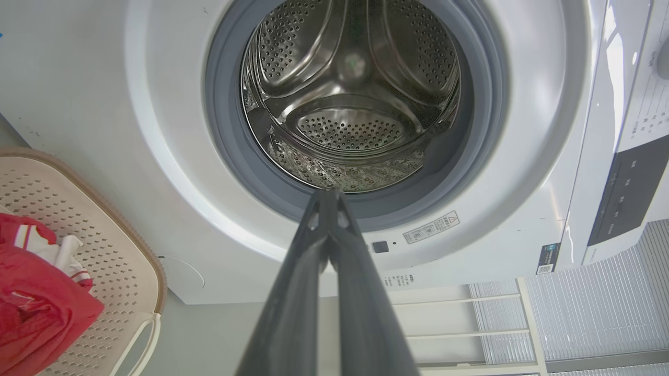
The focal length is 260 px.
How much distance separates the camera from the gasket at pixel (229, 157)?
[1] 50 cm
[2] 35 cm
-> [2]
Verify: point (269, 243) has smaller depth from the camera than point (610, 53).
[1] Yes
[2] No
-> [2]
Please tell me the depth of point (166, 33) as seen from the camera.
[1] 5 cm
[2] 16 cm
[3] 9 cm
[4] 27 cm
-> [4]
